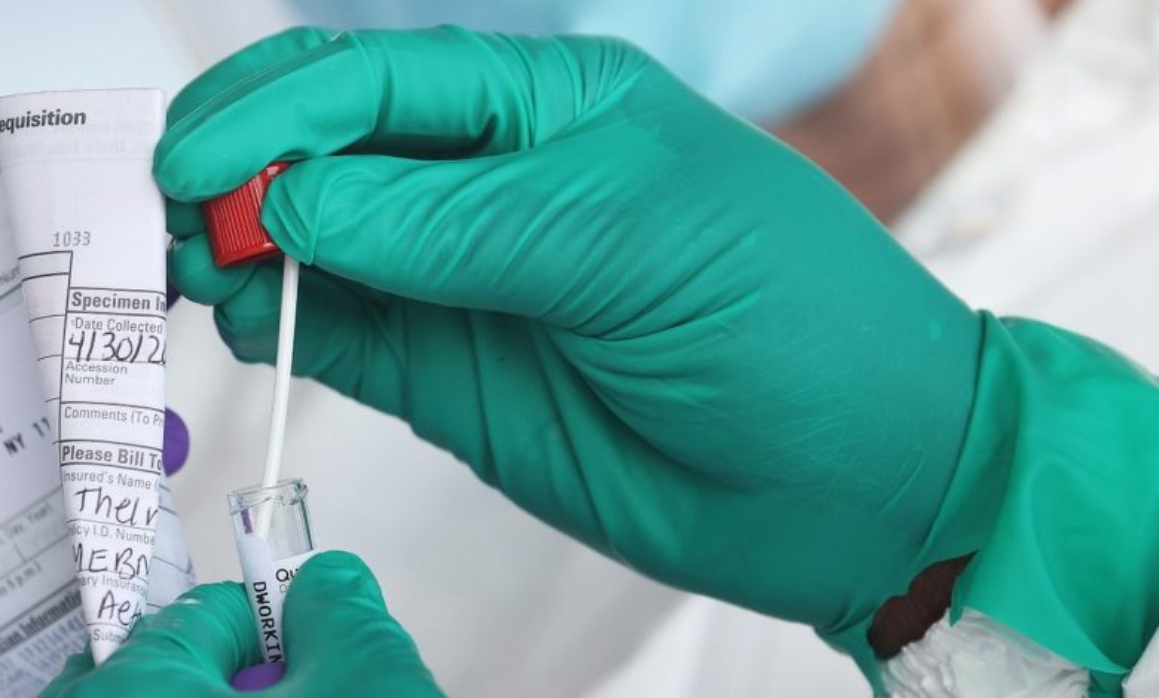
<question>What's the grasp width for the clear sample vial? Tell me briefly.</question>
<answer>The clear sample vial: about 0.6in.</answer>
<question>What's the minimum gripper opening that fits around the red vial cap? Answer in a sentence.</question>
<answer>It's about 0.7in across.</answer>
